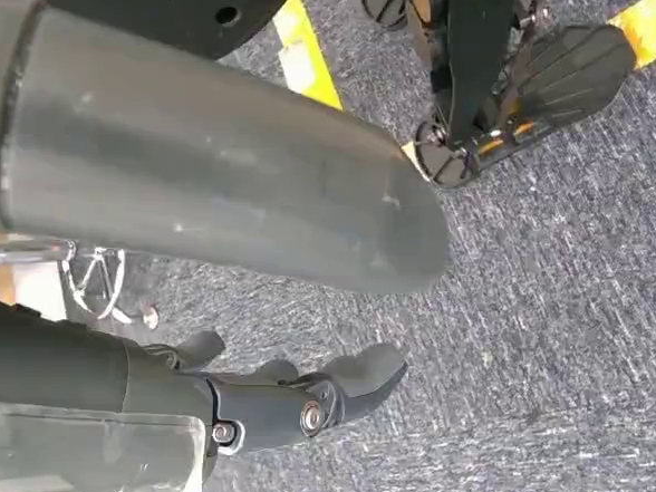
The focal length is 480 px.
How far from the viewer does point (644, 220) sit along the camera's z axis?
51.4cm

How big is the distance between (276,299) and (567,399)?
43.7 cm

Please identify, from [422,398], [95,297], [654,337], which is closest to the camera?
[654,337]

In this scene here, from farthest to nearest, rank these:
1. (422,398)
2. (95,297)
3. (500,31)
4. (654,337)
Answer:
(95,297) > (422,398) > (654,337) > (500,31)

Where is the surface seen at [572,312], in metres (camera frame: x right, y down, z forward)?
(0.265, 0.073, 0.557)

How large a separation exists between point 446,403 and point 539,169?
1.028 feet

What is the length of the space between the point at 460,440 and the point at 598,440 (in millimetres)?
155

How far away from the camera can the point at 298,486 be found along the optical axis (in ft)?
2.633

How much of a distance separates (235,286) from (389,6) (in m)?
0.514

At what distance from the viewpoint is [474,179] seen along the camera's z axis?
607 mm

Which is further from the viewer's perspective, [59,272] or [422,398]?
[59,272]

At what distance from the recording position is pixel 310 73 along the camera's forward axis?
0.751m

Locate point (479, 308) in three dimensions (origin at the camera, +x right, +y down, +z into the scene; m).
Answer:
(0.183, 0.077, 0.617)

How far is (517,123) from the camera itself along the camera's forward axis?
1.827 feet

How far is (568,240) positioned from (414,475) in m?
0.373

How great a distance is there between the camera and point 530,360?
23.03 inches

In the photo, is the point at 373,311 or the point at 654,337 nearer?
the point at 654,337

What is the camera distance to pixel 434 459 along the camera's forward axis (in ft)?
2.169

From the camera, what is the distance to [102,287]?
1.090 metres

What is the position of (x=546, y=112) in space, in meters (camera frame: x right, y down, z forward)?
(0.232, -0.144, 0.543)

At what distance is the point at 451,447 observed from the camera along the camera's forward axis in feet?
2.122

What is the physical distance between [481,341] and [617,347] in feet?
0.459

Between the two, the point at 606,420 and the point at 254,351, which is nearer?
the point at 606,420
